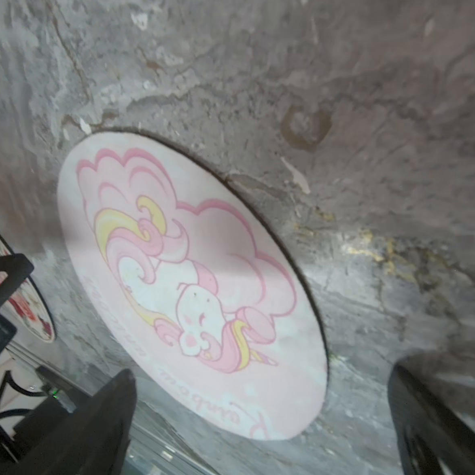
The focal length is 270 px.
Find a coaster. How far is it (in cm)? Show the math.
Position in the image: (192, 286)
Edges: (74, 148), (309, 422)
Size in the image = √((309 - 74)² + (422 - 148)²) = 361 px
True size ≈ 17.2 cm
Distance = focal length · true size / size in the image = 270 · 17.2 / 361 = 12.9 cm
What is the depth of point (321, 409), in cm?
12.4
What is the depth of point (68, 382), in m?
0.389
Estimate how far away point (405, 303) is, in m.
0.082
